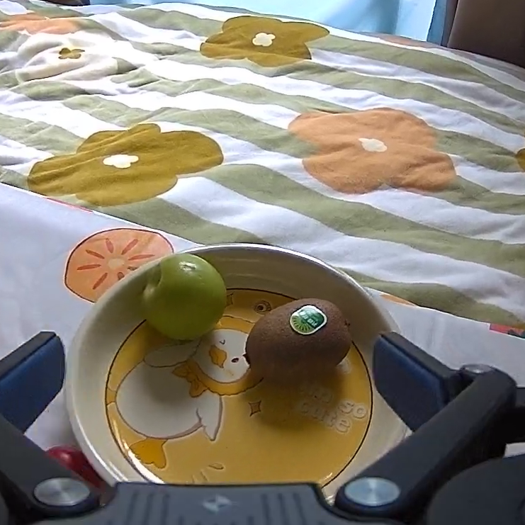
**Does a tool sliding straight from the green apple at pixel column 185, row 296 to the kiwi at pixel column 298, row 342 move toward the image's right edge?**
Yes

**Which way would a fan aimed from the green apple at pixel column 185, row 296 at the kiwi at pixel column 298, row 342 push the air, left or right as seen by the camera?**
Right

